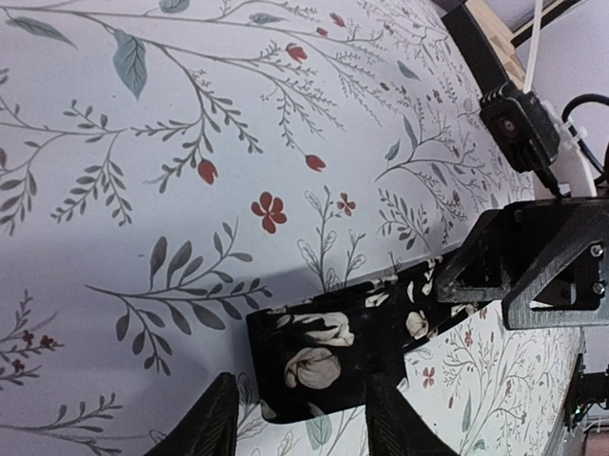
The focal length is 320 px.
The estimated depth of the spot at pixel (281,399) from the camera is 9.7 centimetres.
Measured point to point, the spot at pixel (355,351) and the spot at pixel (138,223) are 8.8 centimetres apart.
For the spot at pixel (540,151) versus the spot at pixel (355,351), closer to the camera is the spot at pixel (355,351).
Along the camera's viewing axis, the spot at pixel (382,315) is 11.5 centimetres out.
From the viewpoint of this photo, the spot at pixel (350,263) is 15.6 centimetres away.
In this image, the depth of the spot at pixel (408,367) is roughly 16.2 centimetres.
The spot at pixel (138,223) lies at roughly 10.4 centimetres from the camera.
